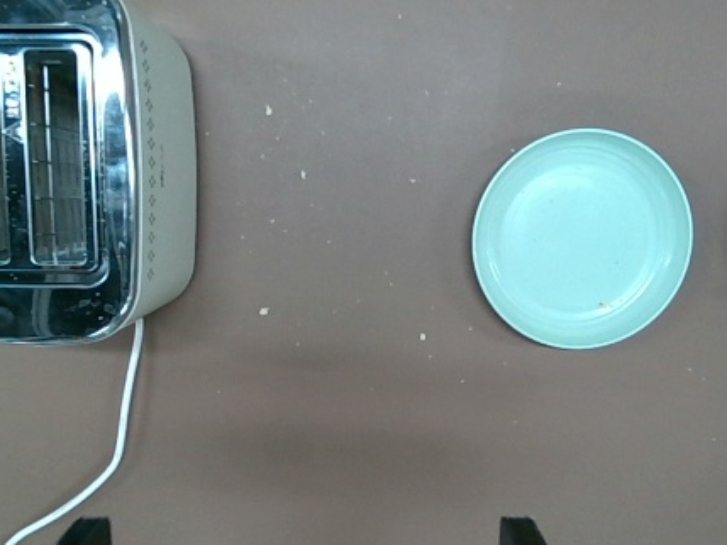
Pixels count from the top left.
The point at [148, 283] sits 46 centimeters from the camera.
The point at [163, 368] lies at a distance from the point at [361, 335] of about 19 centimeters.
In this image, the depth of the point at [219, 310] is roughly 62 centimeters.
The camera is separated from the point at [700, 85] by 60 centimeters.
